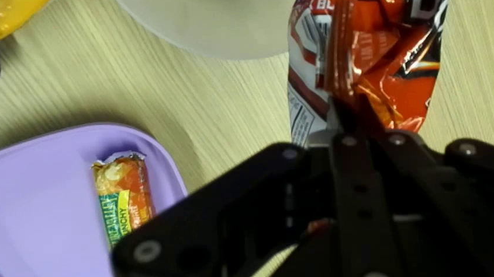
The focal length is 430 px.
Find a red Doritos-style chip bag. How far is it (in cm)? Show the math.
Pixel: (368, 14)
Opposite edges: (291, 15), (440, 36)
Apparent span = sqrt((440 - 291)**2 + (36 - 15)**2) = 150 px
Actual span ~ 5.8 cm
Distance from the camera = focal length * actual span / apparent span = 430 * 5.8 / 150 = 16.6 cm
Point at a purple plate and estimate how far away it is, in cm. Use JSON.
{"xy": [14, 217], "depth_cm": 36.2}
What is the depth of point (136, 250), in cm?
8.6
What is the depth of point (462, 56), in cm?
45.8
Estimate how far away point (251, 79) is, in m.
0.391
